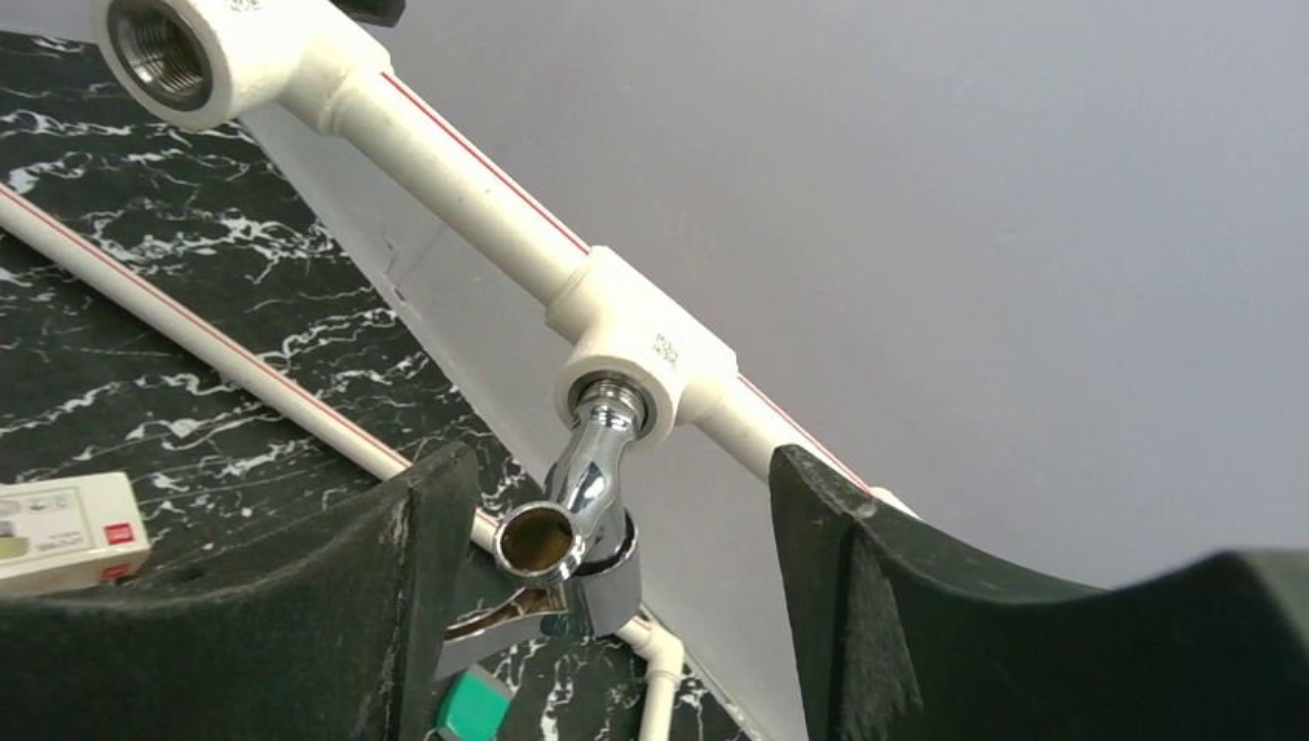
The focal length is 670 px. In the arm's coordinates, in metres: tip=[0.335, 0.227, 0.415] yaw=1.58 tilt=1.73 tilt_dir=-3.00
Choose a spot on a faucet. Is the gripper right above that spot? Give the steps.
Faucet: at (565, 536)
Where the gripper would land: (565, 506)
Offset right in the picture ≈ -0.002 m
Offset up in the picture ≈ -0.013 m
Picture right, in the arm's axes = (cos(yaw), sin(yaw)) = (cos(1.58), sin(1.58)) = (-0.009, 1.000)
Picture up, in the arm's axes = (-sin(yaw), cos(yaw)) = (-1.000, -0.009)
Move = offset right × picture right + offset up × picture up = -0.002 × (-0.009, 1.000) + (-0.013) × (-1.000, -0.009) = (0.013, -0.002) m
Goal = tip + move = (0.335, 0.227) + (0.013, -0.002) = (0.348, 0.225) m
Length of the move = √(0.013² + (-0.002)²) = 0.013 m
Lined up (within 0.02 m)? 0.013 < 0.02, so yes
